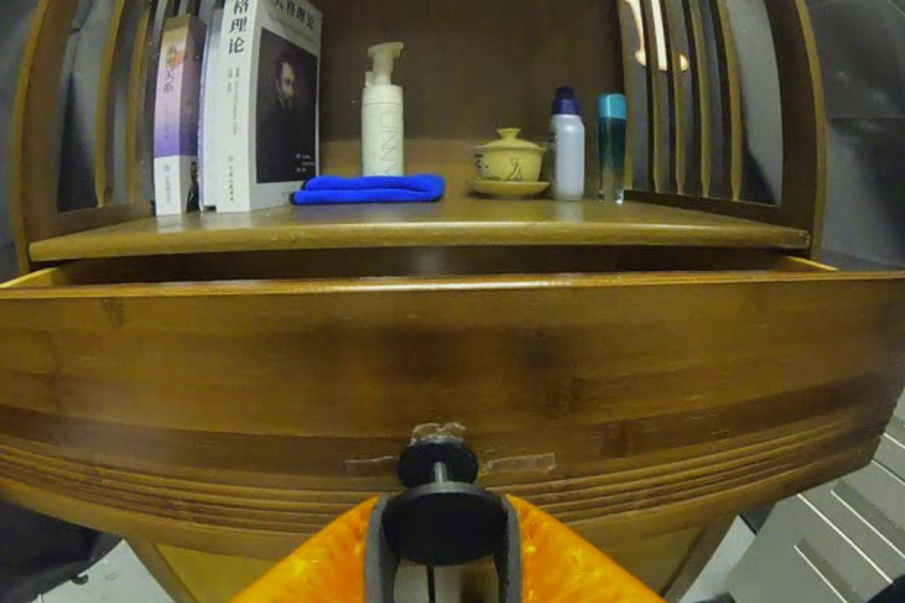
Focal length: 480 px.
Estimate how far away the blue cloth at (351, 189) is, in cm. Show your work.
Actual size ≈ 14.0 cm
Opposite edges: (296, 191), (444, 187)
Size in the image = sqrt((444 - 296)^2 + (191 - 187)^2) = 148 px
Depth = focal length * actual size / size in the image = 480 * 14.0 / 148 = 45.4 cm
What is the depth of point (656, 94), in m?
0.45
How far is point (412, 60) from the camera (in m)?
0.52
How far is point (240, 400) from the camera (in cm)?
14.1
